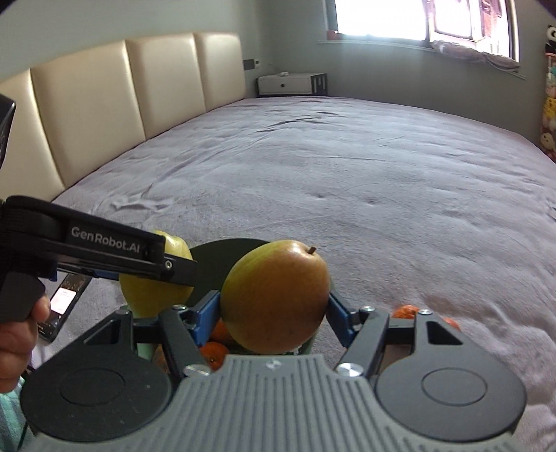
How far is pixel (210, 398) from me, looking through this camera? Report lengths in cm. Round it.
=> 5 cm.
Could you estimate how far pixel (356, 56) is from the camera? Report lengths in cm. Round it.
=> 169 cm.
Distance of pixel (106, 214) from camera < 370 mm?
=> No.
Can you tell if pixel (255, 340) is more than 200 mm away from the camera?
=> No.
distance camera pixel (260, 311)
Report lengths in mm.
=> 119 mm.
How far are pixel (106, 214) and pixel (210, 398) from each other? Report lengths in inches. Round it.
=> 25 in.
